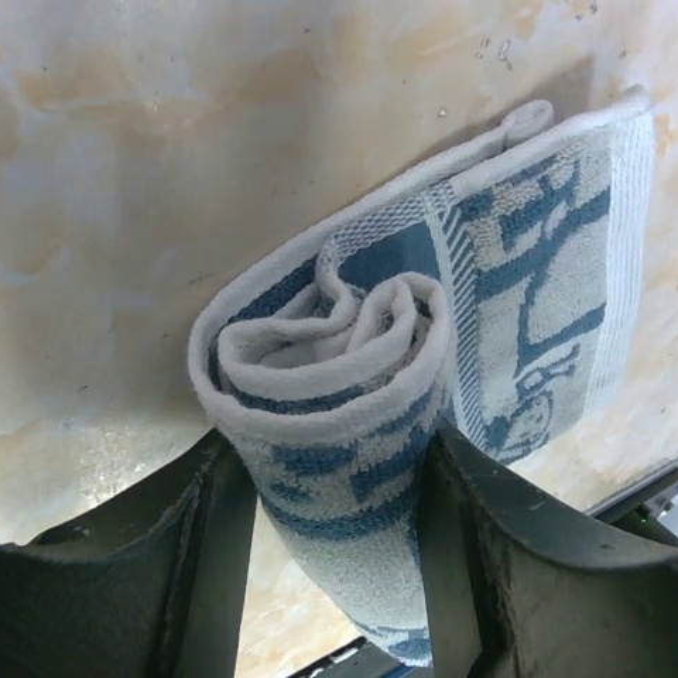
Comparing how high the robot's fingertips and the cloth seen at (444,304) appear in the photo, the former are lower.
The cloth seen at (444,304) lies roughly 0.046 m from the fingertips.
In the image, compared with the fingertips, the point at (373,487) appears lower.
